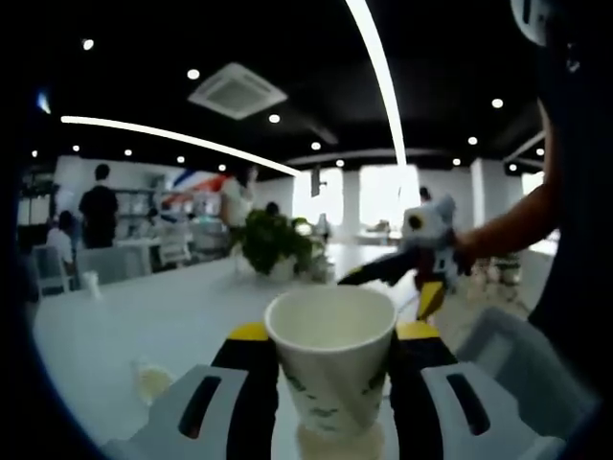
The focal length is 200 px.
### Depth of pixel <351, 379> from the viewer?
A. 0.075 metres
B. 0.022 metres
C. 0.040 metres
A.

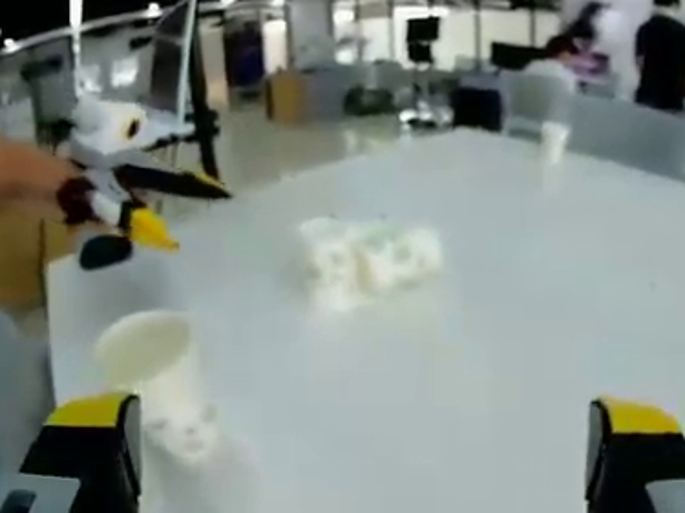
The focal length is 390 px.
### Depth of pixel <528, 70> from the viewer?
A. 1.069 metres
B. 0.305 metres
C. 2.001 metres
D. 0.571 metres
C.

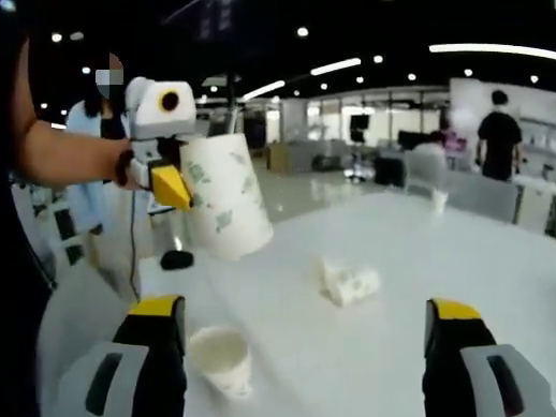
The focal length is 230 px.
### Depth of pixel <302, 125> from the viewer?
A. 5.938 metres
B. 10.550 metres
A.

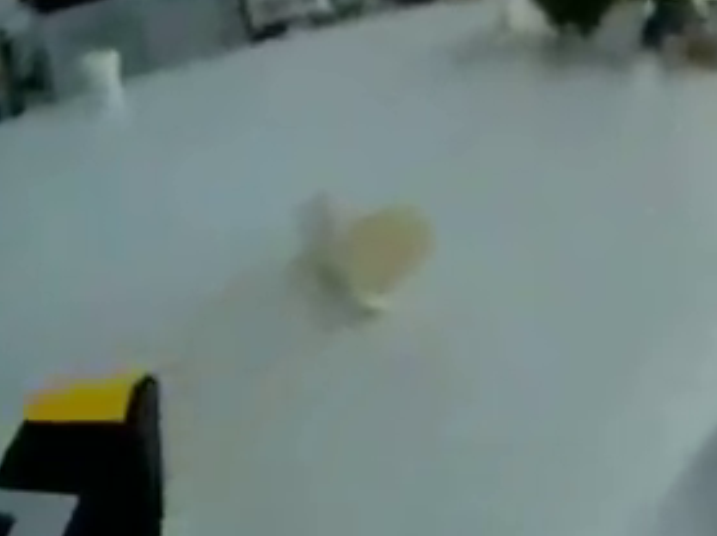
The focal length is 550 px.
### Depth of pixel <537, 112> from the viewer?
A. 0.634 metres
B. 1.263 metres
A.

